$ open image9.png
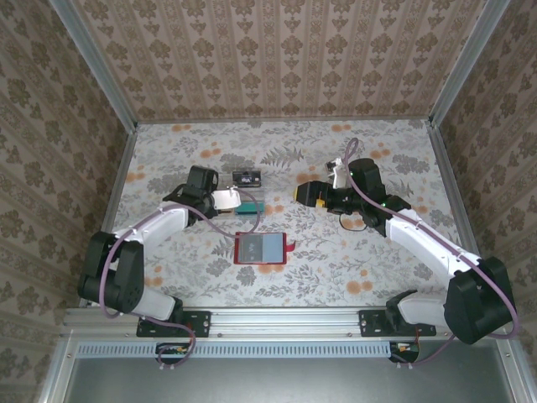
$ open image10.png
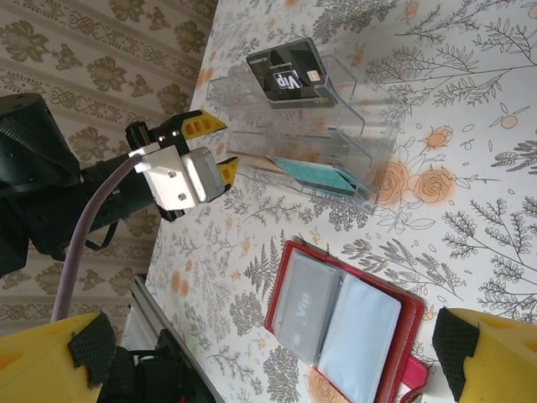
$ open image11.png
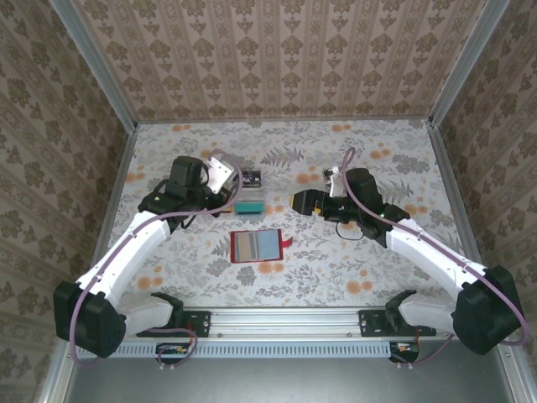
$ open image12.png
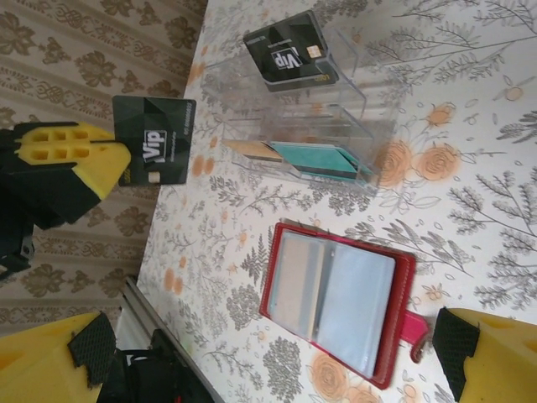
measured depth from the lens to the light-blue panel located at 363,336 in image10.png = 26.7 cm
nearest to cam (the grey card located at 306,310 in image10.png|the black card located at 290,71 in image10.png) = the black card
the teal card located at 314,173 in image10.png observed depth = 30.2 cm
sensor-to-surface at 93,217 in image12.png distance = 66.9 cm
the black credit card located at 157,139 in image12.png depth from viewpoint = 24.8 cm
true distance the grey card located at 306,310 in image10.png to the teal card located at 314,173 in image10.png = 13.2 cm
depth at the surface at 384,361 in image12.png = 24.6 cm
